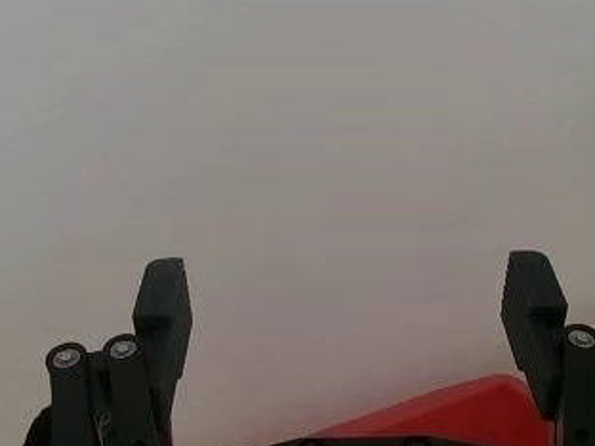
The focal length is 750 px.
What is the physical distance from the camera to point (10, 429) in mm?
369

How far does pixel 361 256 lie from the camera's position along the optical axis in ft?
1.461

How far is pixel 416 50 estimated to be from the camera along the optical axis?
1.368 feet

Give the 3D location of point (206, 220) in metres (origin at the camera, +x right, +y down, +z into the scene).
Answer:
(-0.046, -0.002, 0.389)

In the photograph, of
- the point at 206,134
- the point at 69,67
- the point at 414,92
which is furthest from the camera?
the point at 414,92

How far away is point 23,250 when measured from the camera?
34.8cm

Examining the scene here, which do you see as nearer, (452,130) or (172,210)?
(172,210)

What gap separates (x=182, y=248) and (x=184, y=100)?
3.00 inches

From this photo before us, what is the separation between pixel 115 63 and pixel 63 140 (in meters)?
0.042

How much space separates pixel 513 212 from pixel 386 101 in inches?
5.21

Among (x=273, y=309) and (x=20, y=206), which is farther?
(x=273, y=309)

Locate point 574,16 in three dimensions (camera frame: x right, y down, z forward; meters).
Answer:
(0.172, -0.128, 0.452)

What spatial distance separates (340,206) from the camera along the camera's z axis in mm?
428

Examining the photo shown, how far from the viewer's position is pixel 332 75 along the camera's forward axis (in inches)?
15.68

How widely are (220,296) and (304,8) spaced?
0.157m

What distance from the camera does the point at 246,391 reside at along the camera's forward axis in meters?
0.432

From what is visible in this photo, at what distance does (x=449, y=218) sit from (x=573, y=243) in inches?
4.56

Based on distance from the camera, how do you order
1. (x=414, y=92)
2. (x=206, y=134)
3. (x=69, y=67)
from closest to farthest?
(x=69, y=67), (x=206, y=134), (x=414, y=92)

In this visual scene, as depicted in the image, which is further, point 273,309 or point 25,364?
point 273,309

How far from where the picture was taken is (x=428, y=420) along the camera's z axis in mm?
450

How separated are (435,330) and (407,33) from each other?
19.6 cm

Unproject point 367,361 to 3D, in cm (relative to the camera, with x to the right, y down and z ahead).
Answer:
(4.4, 8.6, 47.2)

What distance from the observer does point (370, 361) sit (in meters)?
0.474
